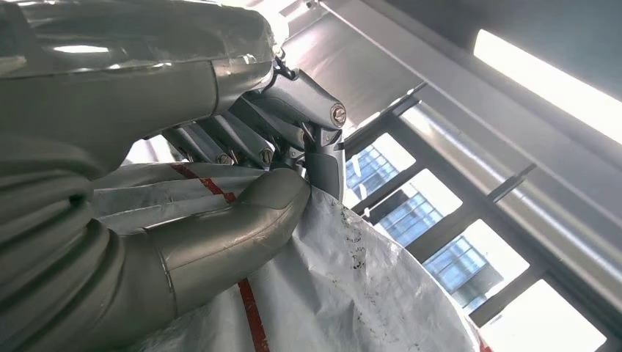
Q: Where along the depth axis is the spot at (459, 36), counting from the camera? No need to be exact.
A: 2.9 m
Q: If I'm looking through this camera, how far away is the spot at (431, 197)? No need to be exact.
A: 2.7 m
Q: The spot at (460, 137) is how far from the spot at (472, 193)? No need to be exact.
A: 0.6 m
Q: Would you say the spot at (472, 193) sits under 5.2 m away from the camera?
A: yes
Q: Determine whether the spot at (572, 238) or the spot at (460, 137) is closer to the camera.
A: the spot at (572, 238)
